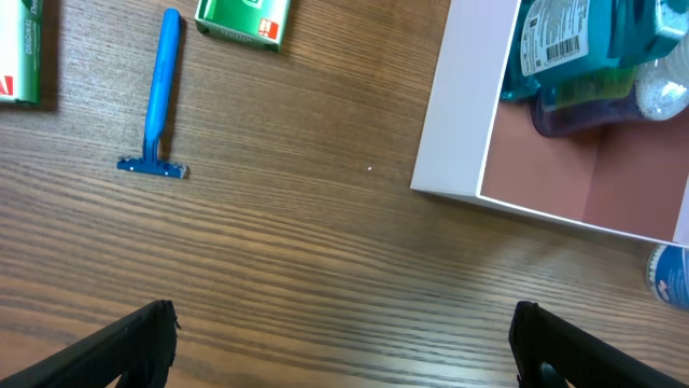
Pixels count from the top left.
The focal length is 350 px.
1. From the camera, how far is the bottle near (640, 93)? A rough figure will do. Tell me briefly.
I'd estimate 0.23 m.
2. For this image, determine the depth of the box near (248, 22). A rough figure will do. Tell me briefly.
Estimated at 0.23 m.
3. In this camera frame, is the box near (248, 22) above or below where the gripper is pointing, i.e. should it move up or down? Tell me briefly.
Camera frame says up.
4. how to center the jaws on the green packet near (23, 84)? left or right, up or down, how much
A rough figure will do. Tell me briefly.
The offset is 0.19 m left and 0.04 m up.
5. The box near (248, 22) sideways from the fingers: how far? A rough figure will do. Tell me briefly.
Around 0.06 m left.
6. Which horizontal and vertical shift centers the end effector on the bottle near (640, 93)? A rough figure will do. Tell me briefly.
Move 0.19 m right and 0.03 m up.
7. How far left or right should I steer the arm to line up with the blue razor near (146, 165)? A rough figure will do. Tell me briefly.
0.14 m left, roughly.
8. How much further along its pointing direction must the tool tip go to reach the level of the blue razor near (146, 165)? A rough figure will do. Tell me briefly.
Roughly 0.15 m.
